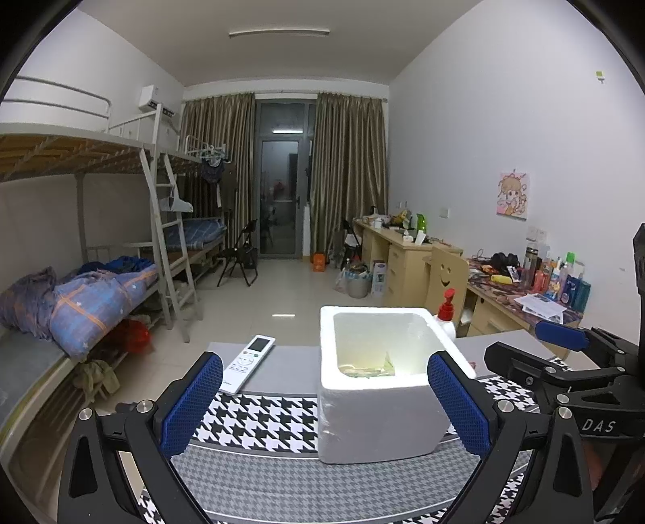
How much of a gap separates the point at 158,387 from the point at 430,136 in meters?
3.24

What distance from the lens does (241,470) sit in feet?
0.80

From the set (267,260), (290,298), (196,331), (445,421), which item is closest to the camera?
(445,421)

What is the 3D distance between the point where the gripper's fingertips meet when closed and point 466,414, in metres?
0.08

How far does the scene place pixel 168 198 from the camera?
5.156ft

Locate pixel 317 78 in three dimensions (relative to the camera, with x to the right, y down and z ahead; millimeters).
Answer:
(-100, -3137, 2908)

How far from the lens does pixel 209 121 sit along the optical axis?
2.95 meters

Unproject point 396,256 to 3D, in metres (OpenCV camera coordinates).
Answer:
(0.599, -0.198, 1.986)

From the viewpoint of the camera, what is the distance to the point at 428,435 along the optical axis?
9.78 inches

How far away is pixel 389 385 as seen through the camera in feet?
0.70

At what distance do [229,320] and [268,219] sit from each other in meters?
2.16

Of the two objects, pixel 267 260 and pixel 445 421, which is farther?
pixel 267 260

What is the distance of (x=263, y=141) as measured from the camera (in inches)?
131.70

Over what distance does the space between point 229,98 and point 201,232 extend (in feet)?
7.20

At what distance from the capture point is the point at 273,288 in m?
2.79

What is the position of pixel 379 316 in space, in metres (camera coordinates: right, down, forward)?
(0.083, 0.054, 0.365)

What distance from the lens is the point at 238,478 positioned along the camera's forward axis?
0.23 m

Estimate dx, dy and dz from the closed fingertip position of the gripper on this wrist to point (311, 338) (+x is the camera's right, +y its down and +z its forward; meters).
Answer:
(-0.096, 0.413, 1.743)

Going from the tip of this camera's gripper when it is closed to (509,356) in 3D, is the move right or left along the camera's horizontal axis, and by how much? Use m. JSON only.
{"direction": "right", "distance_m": 0.104}

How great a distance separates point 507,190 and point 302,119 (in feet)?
10.50

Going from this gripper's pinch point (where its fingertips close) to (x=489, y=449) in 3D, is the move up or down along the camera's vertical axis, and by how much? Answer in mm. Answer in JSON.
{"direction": "down", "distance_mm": 18}

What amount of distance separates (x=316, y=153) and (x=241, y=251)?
1.80 meters

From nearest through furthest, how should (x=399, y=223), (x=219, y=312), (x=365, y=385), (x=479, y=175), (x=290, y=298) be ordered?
(x=365, y=385), (x=479, y=175), (x=219, y=312), (x=290, y=298), (x=399, y=223)

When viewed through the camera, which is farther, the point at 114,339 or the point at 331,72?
the point at 331,72

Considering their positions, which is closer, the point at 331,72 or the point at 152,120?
the point at 152,120

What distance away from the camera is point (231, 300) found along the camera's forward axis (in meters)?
2.43

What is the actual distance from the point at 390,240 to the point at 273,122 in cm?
277.9
